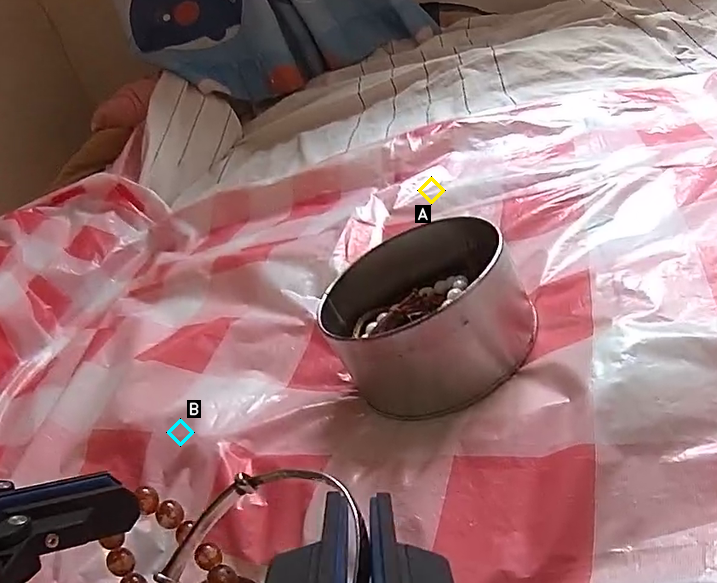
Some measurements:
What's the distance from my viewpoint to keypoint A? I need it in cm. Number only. 42.2
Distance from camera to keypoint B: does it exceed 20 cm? Yes.
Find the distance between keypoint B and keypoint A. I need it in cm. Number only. 27.3
